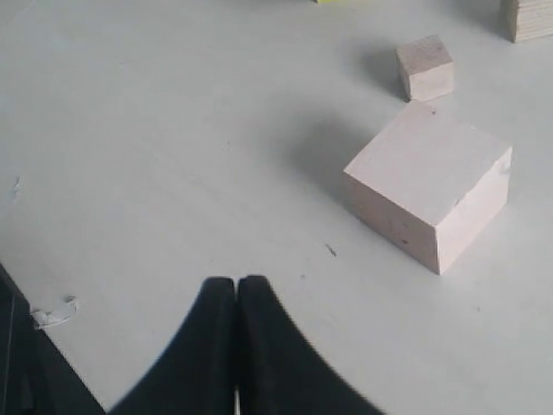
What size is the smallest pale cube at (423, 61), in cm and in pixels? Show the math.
Real size ~ 5.3 cm
Opposite edges: (417, 42), (436, 97)
Apparent size = sqrt((436 - 417)**2 + (97 - 42)**2) = 58 px
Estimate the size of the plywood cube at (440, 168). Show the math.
Real size ~ 10.7 cm
Opposite edges: (382, 235), (475, 129)
Apparent size = sqrt((475 - 382)**2 + (235 - 129)**2) = 141 px
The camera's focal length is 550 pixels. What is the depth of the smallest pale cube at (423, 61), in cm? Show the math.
Distance from the camera = focal length * real size / apparent size = 550 * 5.3 / 58 = 50.3 cm
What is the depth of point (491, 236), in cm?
42.2
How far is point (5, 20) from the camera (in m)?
0.852
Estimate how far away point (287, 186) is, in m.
0.509
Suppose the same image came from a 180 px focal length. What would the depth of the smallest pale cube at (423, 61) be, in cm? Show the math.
Distance from the camera = focal length * real size / apparent size = 180 * 5.3 / 58 = 16.4 cm
